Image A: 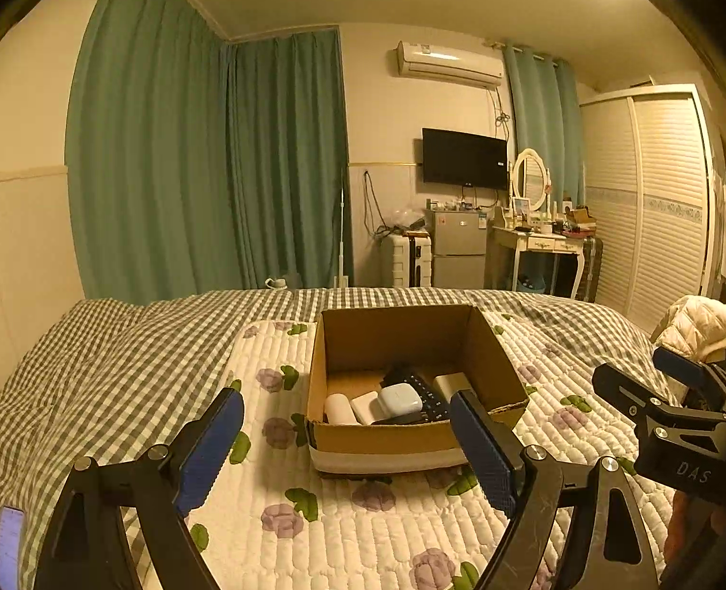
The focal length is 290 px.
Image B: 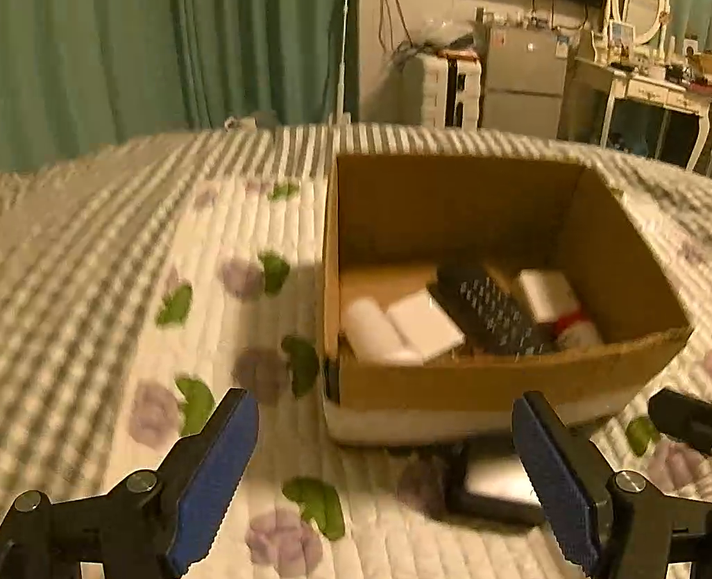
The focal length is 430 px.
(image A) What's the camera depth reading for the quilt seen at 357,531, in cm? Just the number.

21.1

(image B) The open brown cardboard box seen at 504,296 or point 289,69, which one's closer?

open brown cardboard box seen at 504,296

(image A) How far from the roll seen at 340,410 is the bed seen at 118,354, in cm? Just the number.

33.6

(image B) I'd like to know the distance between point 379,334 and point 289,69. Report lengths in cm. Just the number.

204.1

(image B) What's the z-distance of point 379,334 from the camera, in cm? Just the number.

29.5

